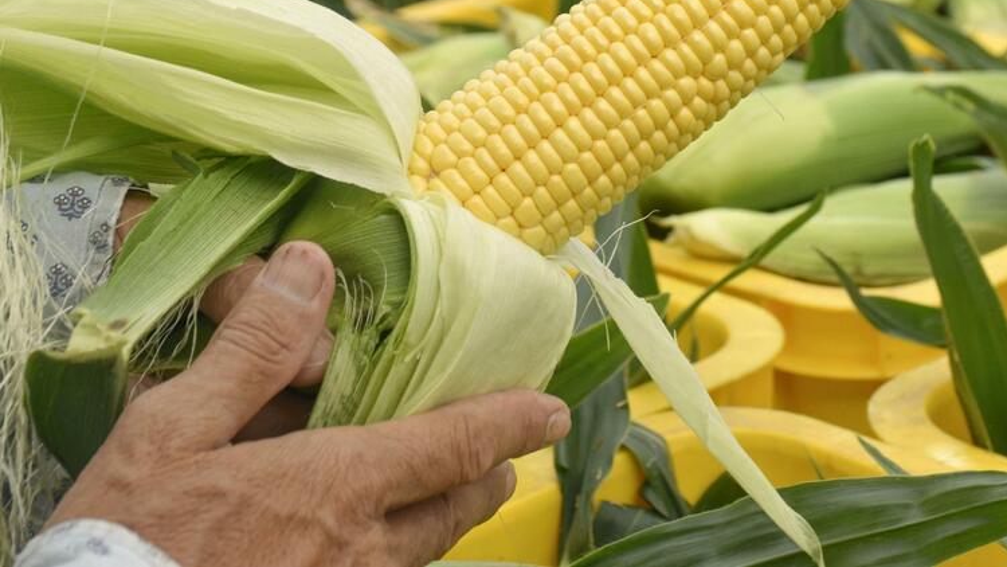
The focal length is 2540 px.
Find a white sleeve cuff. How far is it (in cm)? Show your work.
Position in the image: (91, 547)
Edge pixels: (23, 548), (177, 564)
Span in pixels = √((177 - 23)² + (564 - 548)²) = 155 px
Actual span ≈ 4.2 cm
Depth = focal length · actual span / span in pixels = 2540 · 4.2 / 155 = 68.8 cm
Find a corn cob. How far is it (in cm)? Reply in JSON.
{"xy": [680, 32], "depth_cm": 79.3}
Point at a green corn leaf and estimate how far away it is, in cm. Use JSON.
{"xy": [837, 524], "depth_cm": 85.4}
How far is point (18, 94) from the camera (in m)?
0.79
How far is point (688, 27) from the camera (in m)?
0.79
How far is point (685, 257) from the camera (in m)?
1.17
